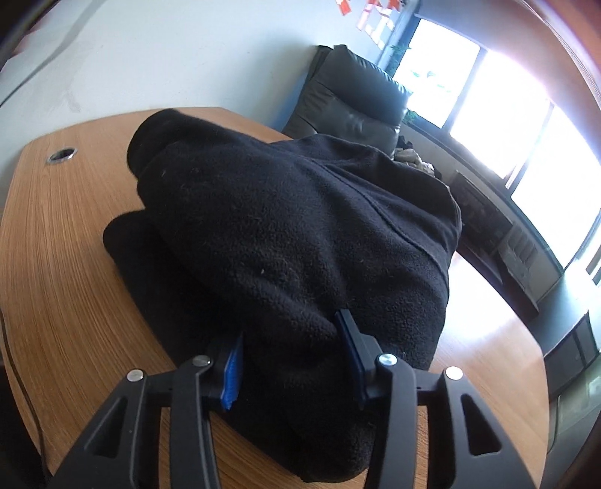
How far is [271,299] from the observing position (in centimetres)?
8.7

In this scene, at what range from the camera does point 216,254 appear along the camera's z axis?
0.090 meters

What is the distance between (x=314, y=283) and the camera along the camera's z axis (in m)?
0.103

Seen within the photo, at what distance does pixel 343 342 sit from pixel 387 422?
44 millimetres

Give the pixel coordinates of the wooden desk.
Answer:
(56, 263)

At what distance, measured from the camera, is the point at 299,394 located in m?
0.083

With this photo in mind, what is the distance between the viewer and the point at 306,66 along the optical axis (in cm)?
81.6

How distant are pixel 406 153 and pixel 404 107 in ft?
1.084

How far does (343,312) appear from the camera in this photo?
10.1cm

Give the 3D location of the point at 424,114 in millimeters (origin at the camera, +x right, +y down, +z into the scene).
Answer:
(1058, -1146, 1394)

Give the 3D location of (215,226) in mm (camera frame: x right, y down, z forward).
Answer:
(-33, -13, 94)

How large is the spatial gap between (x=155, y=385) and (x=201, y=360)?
0.021 m

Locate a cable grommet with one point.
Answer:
(62, 155)

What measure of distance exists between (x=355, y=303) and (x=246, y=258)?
55 mm

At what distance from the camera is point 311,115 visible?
83.3 centimetres

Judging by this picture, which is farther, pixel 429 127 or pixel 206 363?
pixel 429 127

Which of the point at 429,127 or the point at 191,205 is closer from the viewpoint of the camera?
the point at 191,205

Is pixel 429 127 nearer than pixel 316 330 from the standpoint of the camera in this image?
No

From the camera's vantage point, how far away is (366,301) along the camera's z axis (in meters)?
0.108
